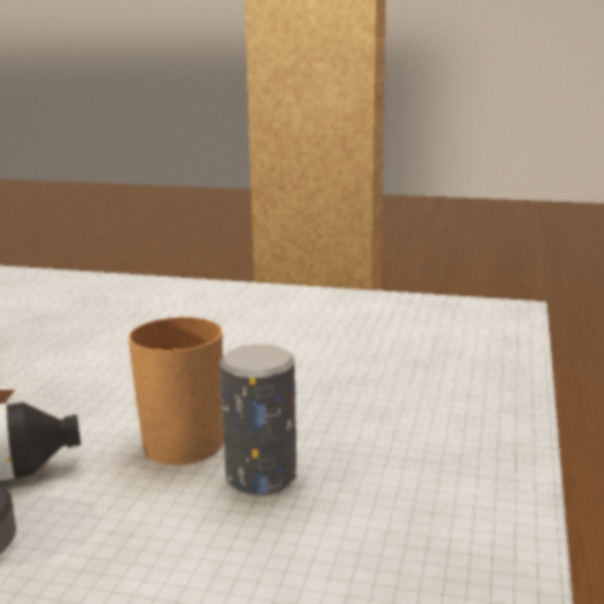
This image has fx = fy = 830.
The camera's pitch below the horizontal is 19 degrees.
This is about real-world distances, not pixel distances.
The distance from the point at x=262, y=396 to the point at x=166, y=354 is 4.1 inches.
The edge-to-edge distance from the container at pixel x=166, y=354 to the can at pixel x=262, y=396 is 1.0 inches.
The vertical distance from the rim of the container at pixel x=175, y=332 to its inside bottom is 4.6 inches.
